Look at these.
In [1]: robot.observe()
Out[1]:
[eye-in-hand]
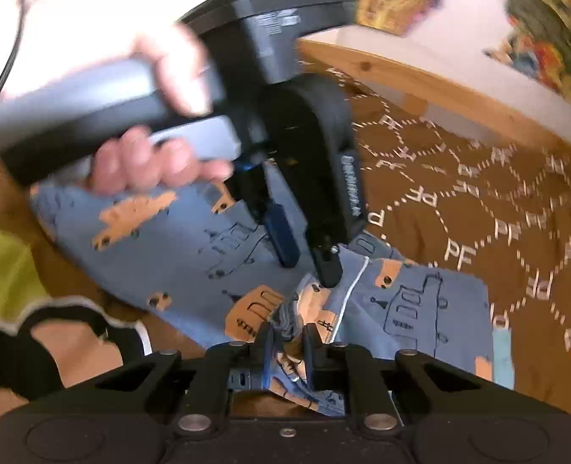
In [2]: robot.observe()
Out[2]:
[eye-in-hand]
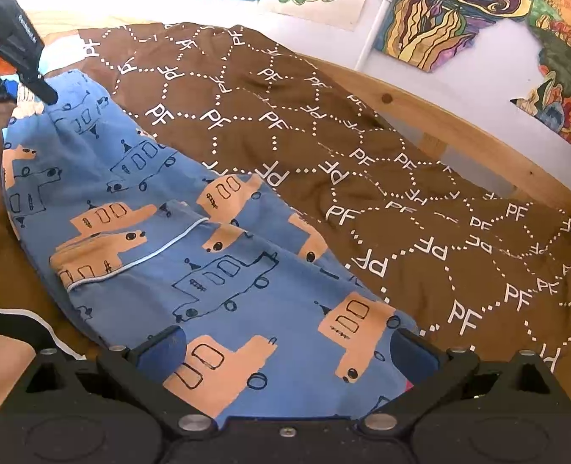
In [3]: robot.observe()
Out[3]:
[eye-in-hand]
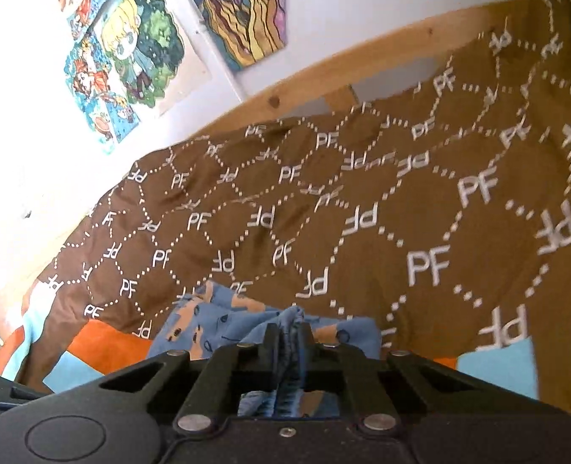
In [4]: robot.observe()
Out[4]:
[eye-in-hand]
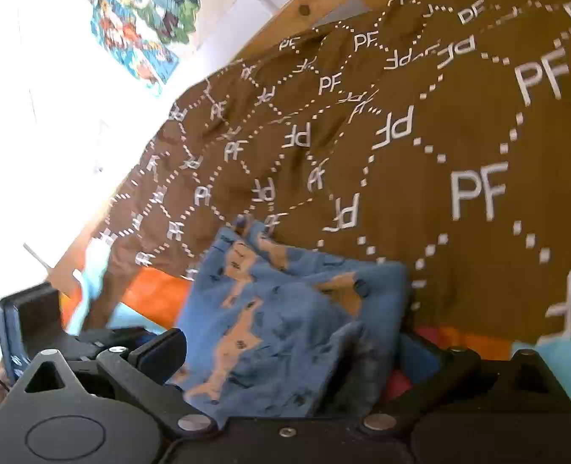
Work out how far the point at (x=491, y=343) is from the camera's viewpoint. About 0.105 m
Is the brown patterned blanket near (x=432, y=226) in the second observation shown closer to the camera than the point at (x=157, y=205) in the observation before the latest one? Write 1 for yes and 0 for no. 1
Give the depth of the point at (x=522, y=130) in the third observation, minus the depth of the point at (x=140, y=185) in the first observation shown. 0.072 m
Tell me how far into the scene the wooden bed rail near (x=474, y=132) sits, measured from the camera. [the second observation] About 0.456 m
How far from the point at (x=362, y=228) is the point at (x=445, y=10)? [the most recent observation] About 0.255 m
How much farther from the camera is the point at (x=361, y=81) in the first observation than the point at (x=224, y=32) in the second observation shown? 0.097 m
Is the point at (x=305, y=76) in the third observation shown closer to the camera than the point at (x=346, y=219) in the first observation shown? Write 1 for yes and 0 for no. 0
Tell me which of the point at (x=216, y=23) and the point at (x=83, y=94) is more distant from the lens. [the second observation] The point at (x=216, y=23)
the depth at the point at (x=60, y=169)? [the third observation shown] About 1.074 m
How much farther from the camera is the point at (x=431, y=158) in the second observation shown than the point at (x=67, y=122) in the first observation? 0.377 m
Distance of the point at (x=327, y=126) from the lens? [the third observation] About 0.459 m
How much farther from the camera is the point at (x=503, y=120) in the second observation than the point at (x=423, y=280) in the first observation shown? 0.235 m
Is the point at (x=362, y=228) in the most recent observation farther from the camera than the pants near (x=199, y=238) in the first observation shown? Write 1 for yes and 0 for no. 0
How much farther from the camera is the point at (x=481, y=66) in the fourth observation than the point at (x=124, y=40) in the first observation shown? 0.034 m
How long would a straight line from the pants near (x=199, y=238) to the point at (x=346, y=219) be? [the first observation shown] About 0.141 m
